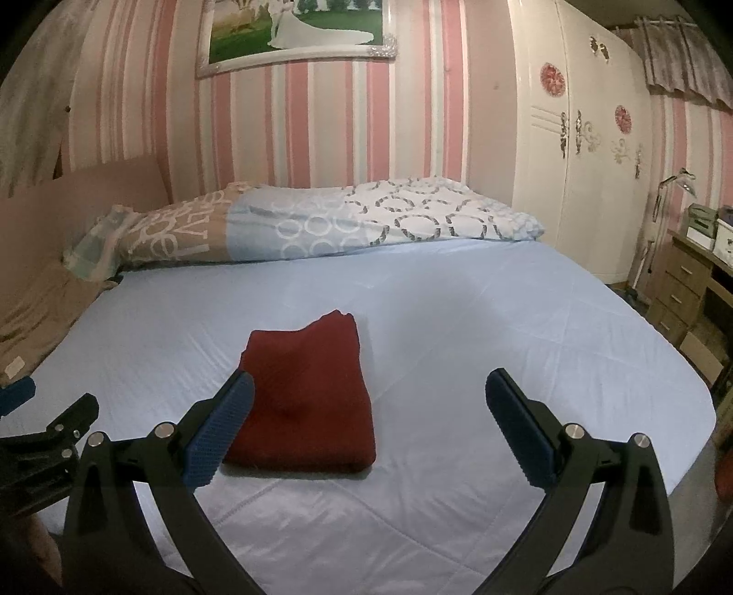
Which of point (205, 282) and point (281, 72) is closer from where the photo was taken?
point (205, 282)

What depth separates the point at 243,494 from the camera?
26.4 cm

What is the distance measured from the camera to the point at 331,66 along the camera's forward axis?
4.517 ft

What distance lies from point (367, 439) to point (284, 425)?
10.7cm

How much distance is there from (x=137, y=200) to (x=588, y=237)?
2.940m

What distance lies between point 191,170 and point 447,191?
169.0 cm

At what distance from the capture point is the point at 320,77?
4.627 ft

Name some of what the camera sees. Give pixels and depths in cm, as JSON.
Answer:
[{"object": "white wardrobe", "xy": [587, 151], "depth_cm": 117.3}]

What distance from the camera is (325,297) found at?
70.9 centimetres

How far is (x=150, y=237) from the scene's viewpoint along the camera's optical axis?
34.38 inches

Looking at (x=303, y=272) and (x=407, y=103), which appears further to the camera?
(x=407, y=103)

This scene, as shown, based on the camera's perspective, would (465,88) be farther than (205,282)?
Yes

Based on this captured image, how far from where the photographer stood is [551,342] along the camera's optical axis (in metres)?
0.515

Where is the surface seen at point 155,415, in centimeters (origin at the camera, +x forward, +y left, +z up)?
(34.6, 35.8, -21.0)

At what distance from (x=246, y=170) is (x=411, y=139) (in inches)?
44.19

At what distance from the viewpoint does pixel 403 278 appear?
31.16 inches

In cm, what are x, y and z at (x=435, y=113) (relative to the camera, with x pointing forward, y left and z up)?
(159.5, -46.9, 120.9)

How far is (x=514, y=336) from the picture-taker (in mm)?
543
